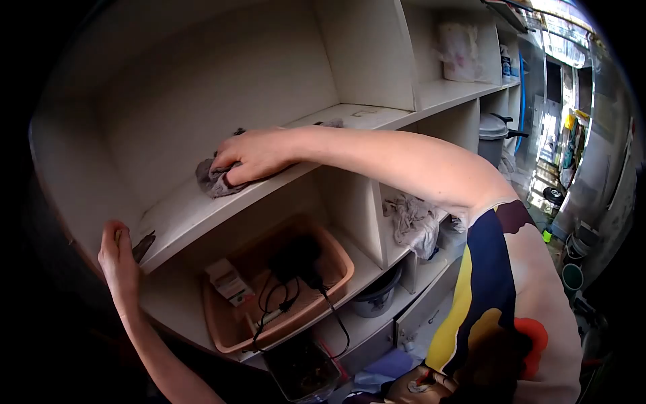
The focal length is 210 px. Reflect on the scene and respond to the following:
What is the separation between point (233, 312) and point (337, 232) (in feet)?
1.388

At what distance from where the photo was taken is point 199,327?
35.1 centimetres

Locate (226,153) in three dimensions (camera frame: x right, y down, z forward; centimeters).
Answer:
(-14.3, -7.6, 24.0)

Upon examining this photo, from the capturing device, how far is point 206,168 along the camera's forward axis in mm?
268

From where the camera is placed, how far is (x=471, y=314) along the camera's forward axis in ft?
0.520

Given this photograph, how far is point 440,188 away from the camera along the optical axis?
0.636 ft

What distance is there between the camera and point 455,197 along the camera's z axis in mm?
191

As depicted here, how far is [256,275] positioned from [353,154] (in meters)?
0.518

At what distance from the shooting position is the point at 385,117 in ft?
1.126

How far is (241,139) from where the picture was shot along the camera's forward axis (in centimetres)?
24.0

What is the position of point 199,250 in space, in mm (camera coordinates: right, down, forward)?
(-353, 104, 451)

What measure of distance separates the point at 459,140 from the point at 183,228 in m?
0.747

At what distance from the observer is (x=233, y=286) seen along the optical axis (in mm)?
483

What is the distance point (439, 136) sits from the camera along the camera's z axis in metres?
0.587

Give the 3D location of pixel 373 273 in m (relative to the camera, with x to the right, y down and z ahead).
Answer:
(0.105, 0.167, 0.531)
